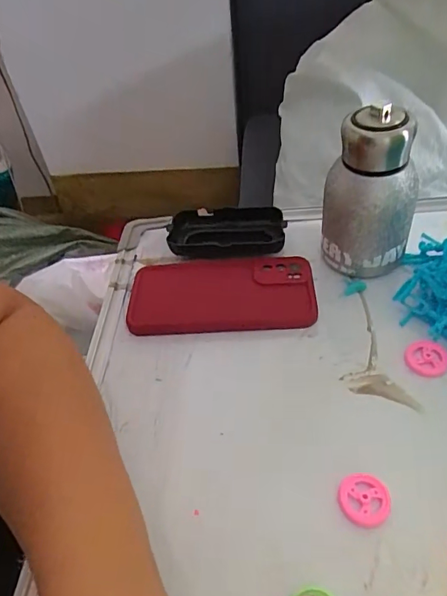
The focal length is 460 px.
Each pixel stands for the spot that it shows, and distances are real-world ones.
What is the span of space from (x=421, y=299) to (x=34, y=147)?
1131 mm

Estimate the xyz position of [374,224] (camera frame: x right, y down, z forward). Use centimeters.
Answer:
(12.0, -5.9, 36.3)

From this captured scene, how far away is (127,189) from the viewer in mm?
1239

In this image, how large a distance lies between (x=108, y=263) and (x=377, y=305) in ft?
1.67

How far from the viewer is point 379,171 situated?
0.34 m

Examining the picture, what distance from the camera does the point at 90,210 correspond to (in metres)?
1.32

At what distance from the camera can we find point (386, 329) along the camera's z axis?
0.36m

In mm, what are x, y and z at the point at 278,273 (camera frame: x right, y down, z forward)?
(49, -22, 404)

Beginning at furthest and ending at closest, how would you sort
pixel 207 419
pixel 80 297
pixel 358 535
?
pixel 80 297
pixel 207 419
pixel 358 535

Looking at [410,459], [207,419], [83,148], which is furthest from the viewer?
[83,148]

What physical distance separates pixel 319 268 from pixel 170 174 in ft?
2.76

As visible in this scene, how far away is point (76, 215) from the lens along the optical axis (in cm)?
134.9

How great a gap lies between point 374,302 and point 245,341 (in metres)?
0.11

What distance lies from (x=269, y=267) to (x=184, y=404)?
0.483 ft

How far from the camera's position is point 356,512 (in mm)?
270

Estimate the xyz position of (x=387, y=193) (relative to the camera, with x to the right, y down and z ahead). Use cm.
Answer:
(12.3, -7.9, 34.4)

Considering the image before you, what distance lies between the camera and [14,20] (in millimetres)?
970

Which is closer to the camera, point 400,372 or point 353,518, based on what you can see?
point 353,518

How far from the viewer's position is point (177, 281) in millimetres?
417

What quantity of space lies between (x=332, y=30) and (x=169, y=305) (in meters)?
0.76

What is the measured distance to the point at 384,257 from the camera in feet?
1.25

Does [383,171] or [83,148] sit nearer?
[383,171]

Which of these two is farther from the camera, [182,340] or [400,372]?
[182,340]
